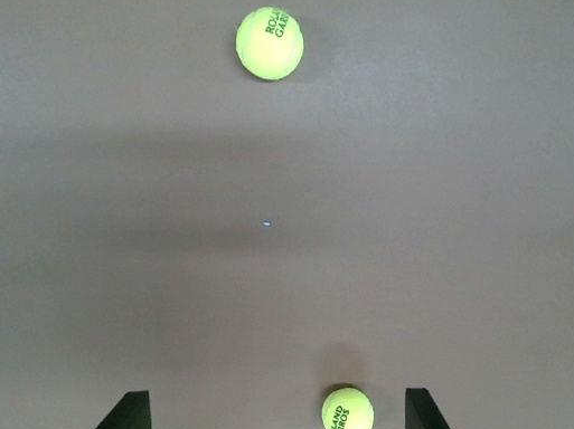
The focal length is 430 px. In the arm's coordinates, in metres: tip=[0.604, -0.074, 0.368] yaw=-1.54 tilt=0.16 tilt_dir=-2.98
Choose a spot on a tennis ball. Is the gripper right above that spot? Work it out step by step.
Tennis ball: pixel (267, 44)
Where the gripper would land: (288, 205)
Gap right in the image ≈ -0.017 m
Gap up in the image ≈ 0.172 m
Image right, in the arm's axes = (cos(yaw), sin(yaw)) = (cos(-1.54), sin(-1.54)) = (0.031, -1.000)
Image up, in the arm's axes = (-sin(yaw), cos(yaw)) = (1.000, 0.031)
Move = gap right * image right + gap up * image up = -0.017 * (0.031, -1.000) + 0.172 * (1.000, 0.031) = (0.171, 0.022) m
Target = tip + move = (0.604, -0.074) + (0.171, 0.022) = (0.775, -0.052) m
Distance to move = sqrt(0.171^2 + 0.022^2) = 0.172 m
Lined up (within 0.02 m)? 0.172 >= 0.02, so no
